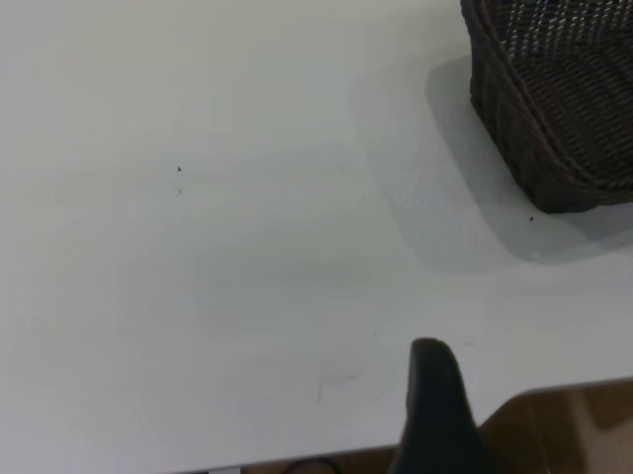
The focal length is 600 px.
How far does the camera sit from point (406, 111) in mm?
512

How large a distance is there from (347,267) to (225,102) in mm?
184

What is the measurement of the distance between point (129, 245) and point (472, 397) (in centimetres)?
27.4

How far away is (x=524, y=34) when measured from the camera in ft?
1.59

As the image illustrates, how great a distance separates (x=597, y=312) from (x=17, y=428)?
0.41m

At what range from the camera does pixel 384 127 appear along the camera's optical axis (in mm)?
505

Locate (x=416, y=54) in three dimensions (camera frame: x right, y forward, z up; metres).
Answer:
(0.082, 0.536, 0.167)

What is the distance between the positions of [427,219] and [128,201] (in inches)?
9.27

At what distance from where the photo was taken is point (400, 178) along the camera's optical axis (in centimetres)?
48.5

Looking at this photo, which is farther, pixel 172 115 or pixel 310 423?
pixel 172 115

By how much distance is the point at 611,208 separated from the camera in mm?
470

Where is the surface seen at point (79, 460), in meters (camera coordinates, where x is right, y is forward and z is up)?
(-0.159, 0.401, -0.142)

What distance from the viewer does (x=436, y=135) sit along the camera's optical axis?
19.72 inches

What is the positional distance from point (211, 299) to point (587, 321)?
0.887 ft

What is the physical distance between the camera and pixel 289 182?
0.48 m

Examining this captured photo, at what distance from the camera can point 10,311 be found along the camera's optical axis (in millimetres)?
443

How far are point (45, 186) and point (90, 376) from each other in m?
0.16

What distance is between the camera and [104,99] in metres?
0.52

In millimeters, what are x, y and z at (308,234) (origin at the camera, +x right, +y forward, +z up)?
(-12, 466, 8)

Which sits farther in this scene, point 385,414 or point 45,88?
point 45,88

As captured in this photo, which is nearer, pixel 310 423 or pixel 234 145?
pixel 310 423
